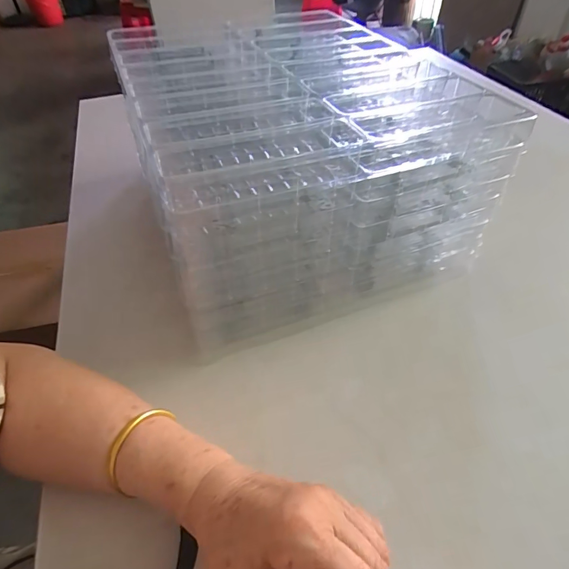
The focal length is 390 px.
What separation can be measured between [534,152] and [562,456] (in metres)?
0.47

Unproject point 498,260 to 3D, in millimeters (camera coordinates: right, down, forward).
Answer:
(252, -28, 465)

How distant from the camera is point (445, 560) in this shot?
288 millimetres

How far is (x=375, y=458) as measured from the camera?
33.6 centimetres

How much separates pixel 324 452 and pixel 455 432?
118 millimetres

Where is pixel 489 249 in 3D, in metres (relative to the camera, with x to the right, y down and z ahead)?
(0.244, -0.042, 0.469)

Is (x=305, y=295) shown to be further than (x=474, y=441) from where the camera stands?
Yes

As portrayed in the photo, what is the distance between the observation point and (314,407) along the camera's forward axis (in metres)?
0.36

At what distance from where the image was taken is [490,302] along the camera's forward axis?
437 millimetres

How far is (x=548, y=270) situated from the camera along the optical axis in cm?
46.5

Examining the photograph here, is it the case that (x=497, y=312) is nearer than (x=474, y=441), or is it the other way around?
(x=474, y=441)

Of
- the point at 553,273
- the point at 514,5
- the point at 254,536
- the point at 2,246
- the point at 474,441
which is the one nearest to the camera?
the point at 254,536

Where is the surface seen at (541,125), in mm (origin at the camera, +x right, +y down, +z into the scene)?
(432, -267, 664)

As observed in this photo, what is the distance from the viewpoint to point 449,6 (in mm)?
2207

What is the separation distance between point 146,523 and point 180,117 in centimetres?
49.7

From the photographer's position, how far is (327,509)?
24.3 centimetres

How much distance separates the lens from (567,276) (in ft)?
1.52

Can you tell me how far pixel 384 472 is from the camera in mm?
329

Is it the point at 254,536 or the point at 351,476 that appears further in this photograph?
the point at 351,476

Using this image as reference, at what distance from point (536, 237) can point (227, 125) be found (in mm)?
440

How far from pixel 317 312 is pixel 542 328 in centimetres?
23.7

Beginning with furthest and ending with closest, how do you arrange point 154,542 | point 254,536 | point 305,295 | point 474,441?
point 305,295
point 474,441
point 154,542
point 254,536

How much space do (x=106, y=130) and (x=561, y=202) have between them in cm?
86.7
